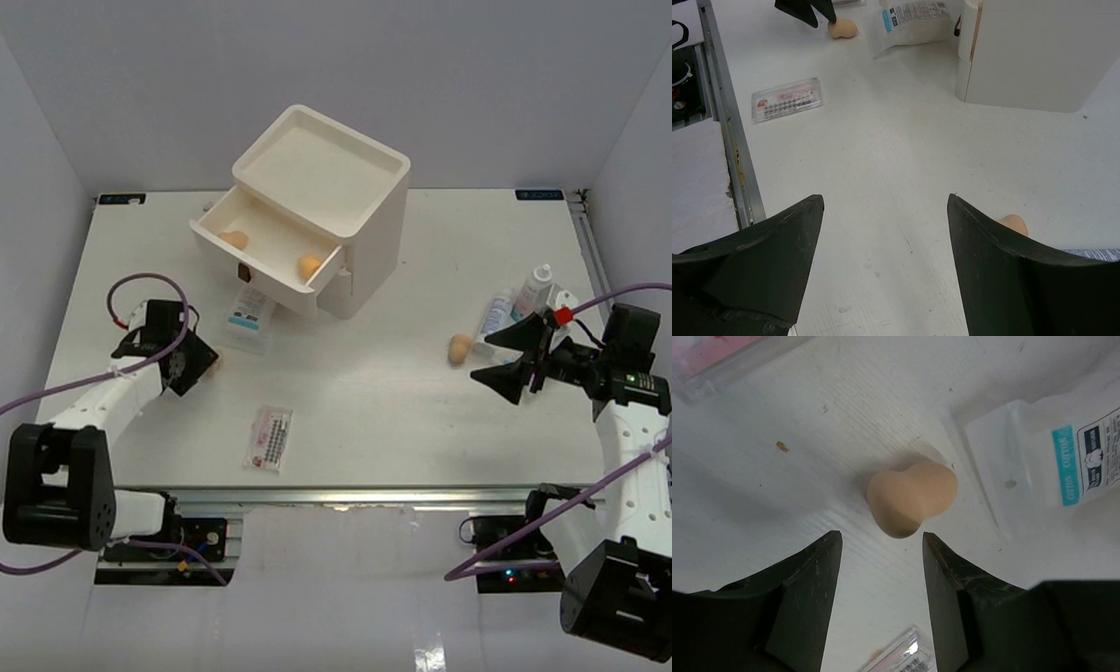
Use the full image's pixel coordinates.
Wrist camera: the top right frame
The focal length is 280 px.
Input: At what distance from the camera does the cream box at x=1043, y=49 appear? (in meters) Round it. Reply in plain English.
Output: The distance from the camera to the cream box at x=1043, y=49 comes out to 0.33 m.
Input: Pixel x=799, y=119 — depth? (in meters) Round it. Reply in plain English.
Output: The distance between the lens and pixel x=799, y=119 is 0.45 m.
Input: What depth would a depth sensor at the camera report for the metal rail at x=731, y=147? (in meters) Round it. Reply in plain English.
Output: Looking through the camera, the metal rail at x=731, y=147 is about 0.44 m away.
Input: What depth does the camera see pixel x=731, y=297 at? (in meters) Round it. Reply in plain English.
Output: In this image, the depth of pixel x=731, y=297 is roughly 0.07 m.
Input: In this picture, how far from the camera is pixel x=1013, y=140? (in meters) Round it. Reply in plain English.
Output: Seen from the camera, pixel x=1013, y=140 lies at a depth of 0.40 m.
